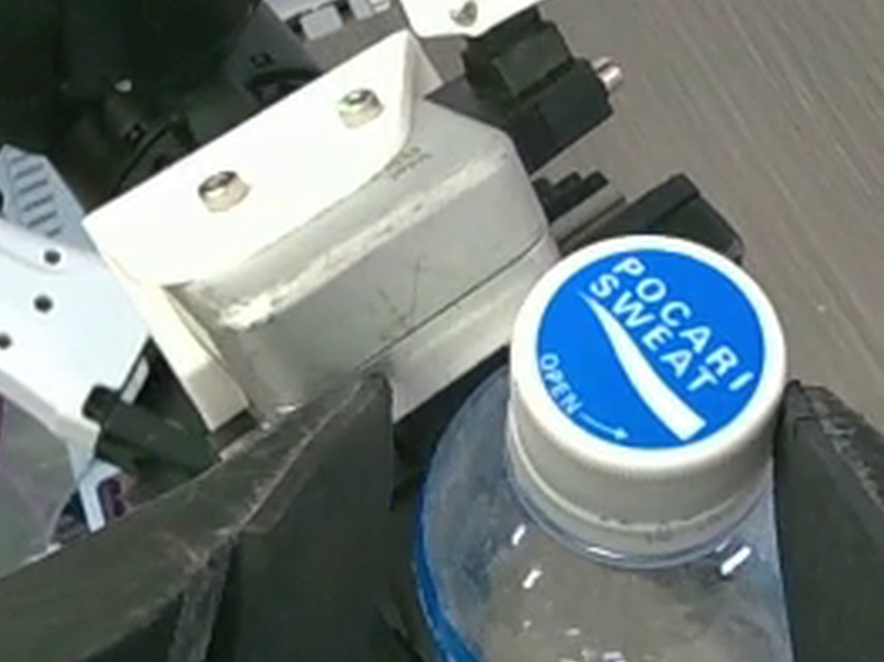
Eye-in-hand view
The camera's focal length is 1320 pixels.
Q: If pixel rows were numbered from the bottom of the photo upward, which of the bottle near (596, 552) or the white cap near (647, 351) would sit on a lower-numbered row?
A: The bottle.
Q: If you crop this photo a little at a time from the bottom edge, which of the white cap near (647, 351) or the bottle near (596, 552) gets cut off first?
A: The bottle.
